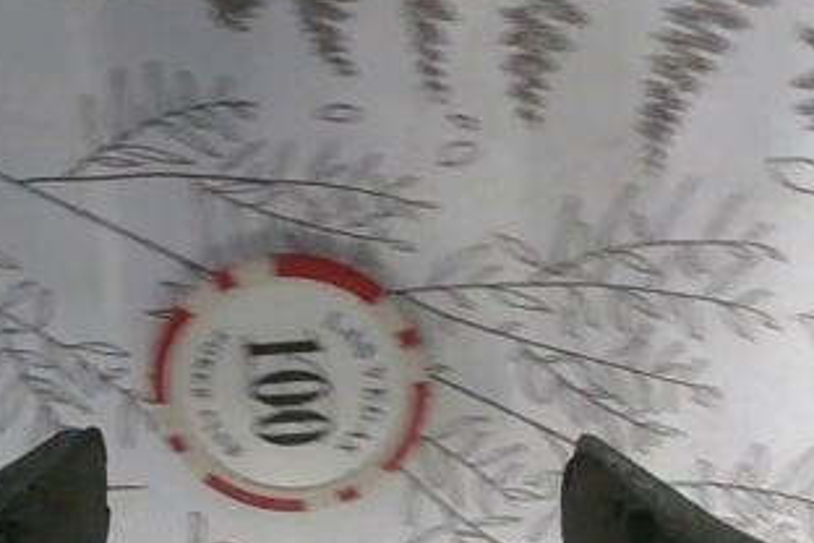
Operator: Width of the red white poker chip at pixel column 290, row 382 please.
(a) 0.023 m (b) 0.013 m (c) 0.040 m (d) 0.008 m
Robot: c
